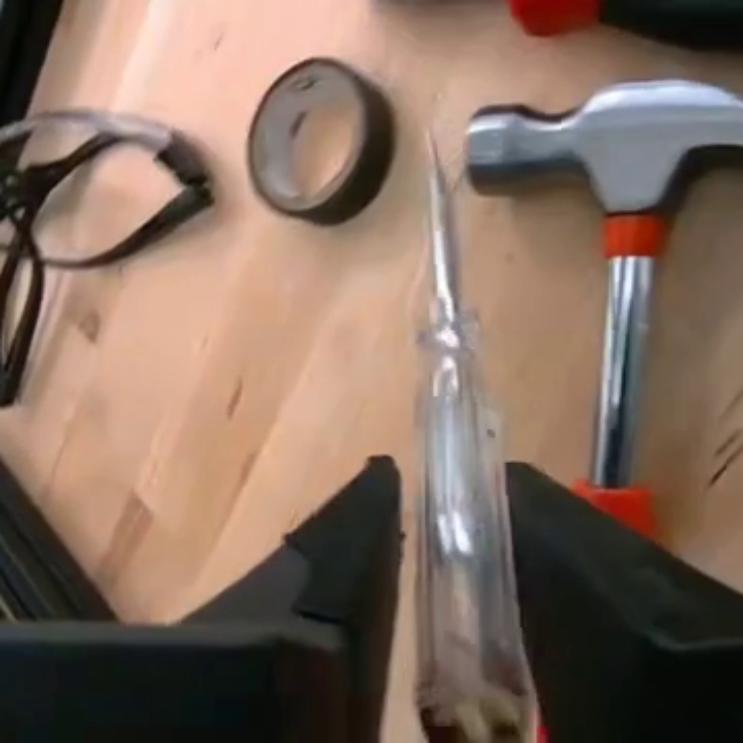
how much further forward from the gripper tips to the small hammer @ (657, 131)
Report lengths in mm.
roughly 47 mm
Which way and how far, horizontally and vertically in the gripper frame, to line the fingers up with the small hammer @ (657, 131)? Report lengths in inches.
1.8 in right, 2.2 in up
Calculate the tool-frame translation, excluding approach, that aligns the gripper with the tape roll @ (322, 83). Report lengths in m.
0.028 m left, 0.069 m up
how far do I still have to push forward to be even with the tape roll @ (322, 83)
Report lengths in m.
roughly 0.109 m
